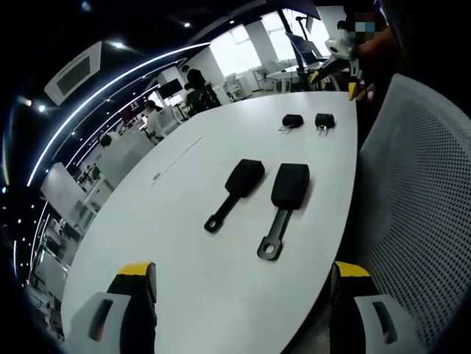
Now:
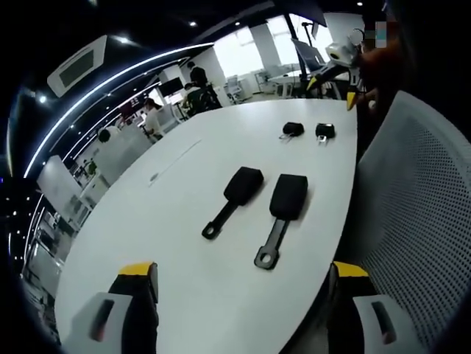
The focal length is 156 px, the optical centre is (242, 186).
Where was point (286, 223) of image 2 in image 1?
[289, 212]
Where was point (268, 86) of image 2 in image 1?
[267, 83]
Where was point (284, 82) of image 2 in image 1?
[282, 78]
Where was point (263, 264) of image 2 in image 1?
[266, 255]
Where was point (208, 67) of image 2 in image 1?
[206, 67]
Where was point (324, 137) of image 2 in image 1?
[324, 127]
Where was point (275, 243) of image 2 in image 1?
[278, 233]
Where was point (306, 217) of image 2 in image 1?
[309, 206]
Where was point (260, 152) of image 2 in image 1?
[260, 145]
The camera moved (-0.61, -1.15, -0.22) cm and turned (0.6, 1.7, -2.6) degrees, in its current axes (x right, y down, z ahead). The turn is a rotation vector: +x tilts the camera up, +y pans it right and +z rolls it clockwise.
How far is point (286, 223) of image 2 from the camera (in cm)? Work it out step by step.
Match in image 1: (289, 212)
Lens distortion: small
With the camera's turn undone = (289, 212) rotated by (-0.6, -1.7, 2.6) degrees = (283, 215)
Shift in y = 215 − 223 = -8 px, too small to triangulate
Depth by eye ≈ 23.2 cm
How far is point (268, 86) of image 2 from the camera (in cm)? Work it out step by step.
Match in image 1: (267, 83)
Lens distortion: too large to triangulate
Depth by eye ≈ 360.2 cm
